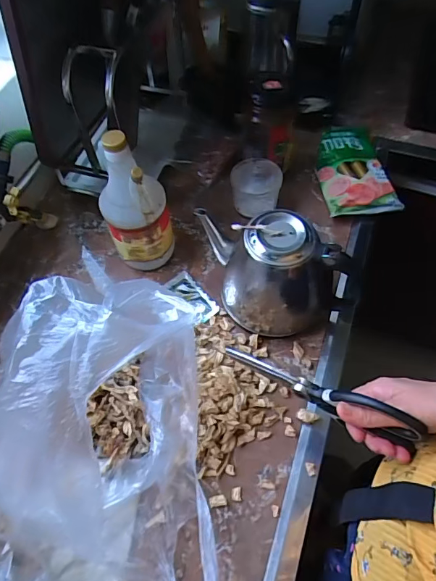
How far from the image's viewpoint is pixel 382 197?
65.7 centimetres

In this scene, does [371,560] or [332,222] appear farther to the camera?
[332,222]

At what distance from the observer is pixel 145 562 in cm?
42.3

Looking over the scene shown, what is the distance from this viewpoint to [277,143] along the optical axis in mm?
642

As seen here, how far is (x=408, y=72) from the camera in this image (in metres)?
0.828

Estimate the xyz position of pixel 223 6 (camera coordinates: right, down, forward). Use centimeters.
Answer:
(0.9, -48.6, 70.7)

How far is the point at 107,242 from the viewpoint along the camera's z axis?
669 millimetres

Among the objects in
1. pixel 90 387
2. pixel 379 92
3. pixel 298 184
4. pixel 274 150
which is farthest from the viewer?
pixel 379 92

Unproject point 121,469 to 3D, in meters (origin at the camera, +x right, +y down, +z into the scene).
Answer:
(-0.109, 0.201, 0.464)

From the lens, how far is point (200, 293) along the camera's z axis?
2.006ft

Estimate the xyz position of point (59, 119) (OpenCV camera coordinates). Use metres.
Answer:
(-0.216, -0.232, 0.561)

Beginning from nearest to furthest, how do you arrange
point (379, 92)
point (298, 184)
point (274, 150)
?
point (274, 150), point (298, 184), point (379, 92)

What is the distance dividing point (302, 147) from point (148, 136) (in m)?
0.291

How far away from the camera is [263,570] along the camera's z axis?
17.11 inches

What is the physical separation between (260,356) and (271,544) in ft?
0.707

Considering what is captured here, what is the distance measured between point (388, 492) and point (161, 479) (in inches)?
9.21

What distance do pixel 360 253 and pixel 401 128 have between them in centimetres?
26.2

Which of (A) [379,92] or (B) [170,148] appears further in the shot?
(A) [379,92]

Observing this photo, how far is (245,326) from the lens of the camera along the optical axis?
570 mm

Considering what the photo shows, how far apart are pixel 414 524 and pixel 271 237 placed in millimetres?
308

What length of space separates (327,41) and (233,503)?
0.844m

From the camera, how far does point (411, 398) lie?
35.3 cm

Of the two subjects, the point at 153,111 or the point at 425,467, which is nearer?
the point at 425,467
